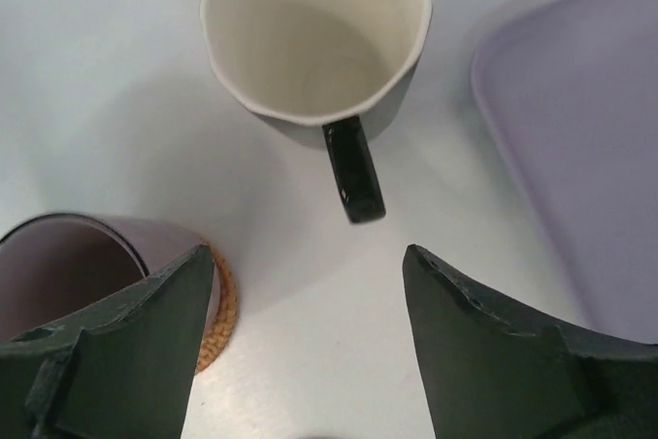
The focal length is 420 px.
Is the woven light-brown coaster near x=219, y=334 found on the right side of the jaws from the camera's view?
no

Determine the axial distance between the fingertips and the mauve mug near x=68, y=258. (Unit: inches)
roughly 1.4 in

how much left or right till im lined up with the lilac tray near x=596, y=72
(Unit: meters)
right: 0.159 m

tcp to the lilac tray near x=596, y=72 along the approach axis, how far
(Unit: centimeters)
roughly 12.1 cm

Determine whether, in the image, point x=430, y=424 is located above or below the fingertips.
below

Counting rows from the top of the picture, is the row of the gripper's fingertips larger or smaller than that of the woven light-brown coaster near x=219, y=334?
smaller

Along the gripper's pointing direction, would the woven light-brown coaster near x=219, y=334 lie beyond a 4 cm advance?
no

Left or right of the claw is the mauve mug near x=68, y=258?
left

